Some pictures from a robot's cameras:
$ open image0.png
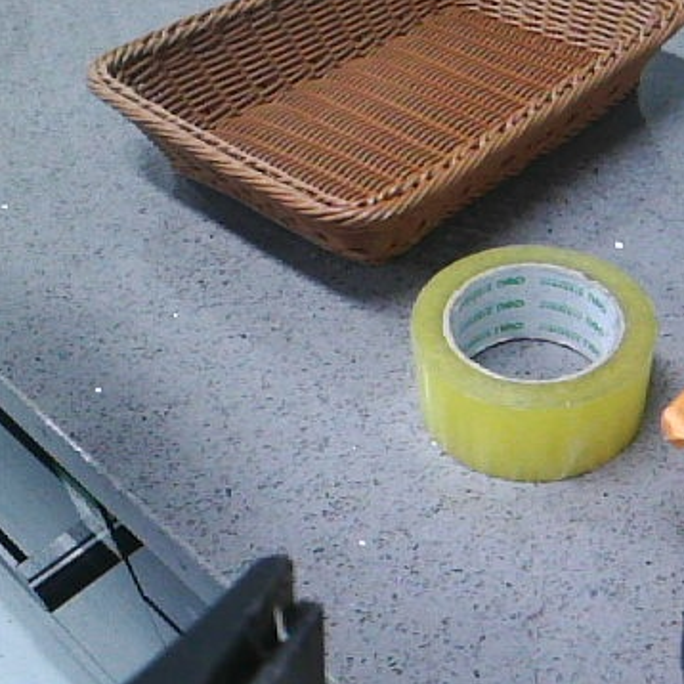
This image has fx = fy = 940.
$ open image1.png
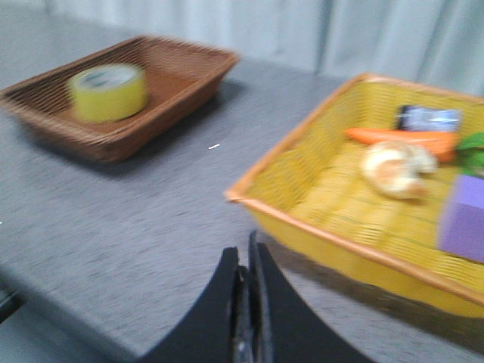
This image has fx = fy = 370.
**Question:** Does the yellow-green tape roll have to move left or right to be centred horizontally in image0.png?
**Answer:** Left

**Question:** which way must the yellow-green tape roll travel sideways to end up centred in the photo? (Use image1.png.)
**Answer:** Right

